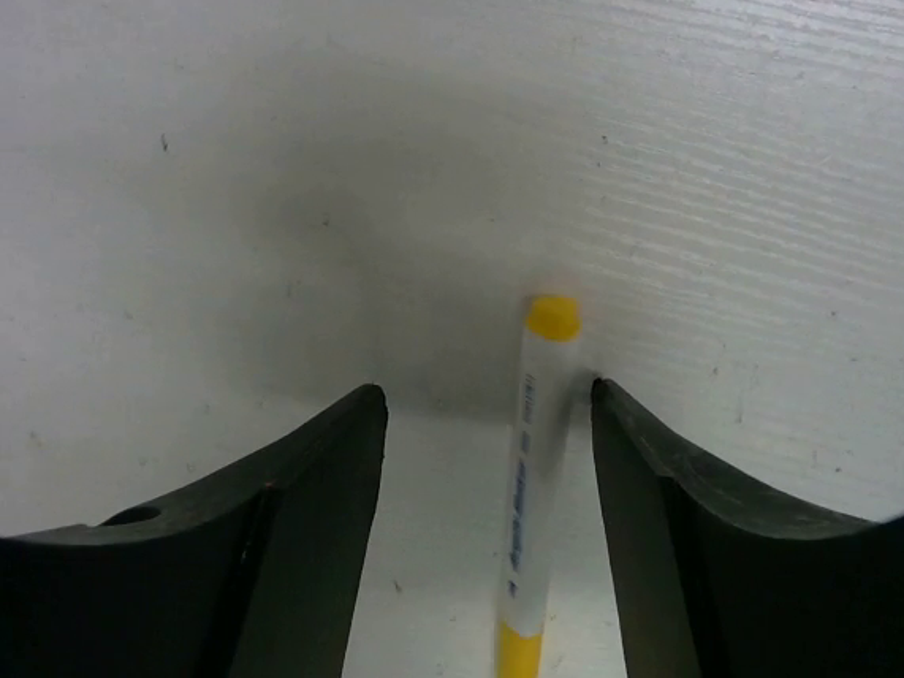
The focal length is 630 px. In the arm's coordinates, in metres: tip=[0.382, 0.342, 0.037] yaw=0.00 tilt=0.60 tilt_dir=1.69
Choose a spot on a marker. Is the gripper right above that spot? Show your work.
Marker: pixel (540, 422)
Spot straight below the gripper: (489, 392)
Error right in the picture ≈ 0.012 m
Error up in the picture ≈ -0.008 m
Picture right, in the arm's axes = (cos(yaw), sin(yaw)) = (cos(0.00), sin(0.00)) = (1.000, 0.000)
Picture up, in the arm's axes = (-sin(yaw), cos(yaw)) = (0.000, 1.000)
Move = error right · picture right + error up · picture up = 0.012 · (1.000, 0.000) + (-0.008) · (0.000, 1.000) = (0.012, -0.008) m
Goal = tip + move = (0.382, 0.342) + (0.012, -0.008) = (0.394, 0.334) m
Length of the move = √(0.012² + (-0.008)²) = 0.014 m
Lined up (within 0.02 m)? 0.014 < 0.02, so yes
